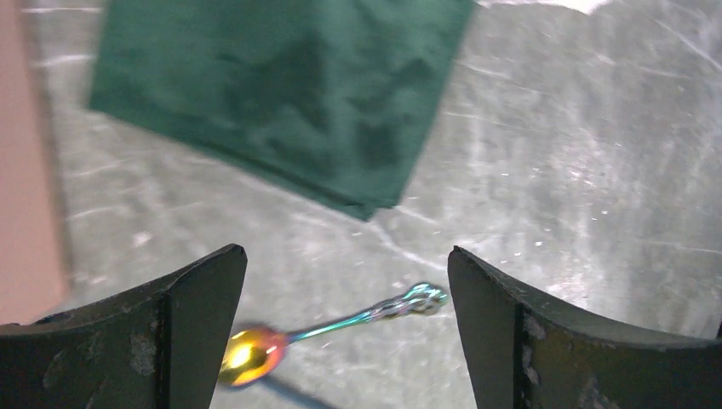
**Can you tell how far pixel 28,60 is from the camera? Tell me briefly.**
About 11.3 inches.

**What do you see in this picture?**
A folded dark green cloth and a shiny rainbow-coloured spoon lie on a mottled grey surface, with a pinkish object at the left edge and two dark gripper fingers in front.

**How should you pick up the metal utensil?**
Close the fingers gently across its thin handle and grip firmly enough that the smooth metal doesn't slip.

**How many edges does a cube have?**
A cube has twelve edges.

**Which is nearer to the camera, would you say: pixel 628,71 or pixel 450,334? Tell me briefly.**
Pixel 628,71 is closer to the camera.

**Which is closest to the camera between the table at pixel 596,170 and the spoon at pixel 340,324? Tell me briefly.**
The table sits closer.

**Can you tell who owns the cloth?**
No, the photo can't show that.

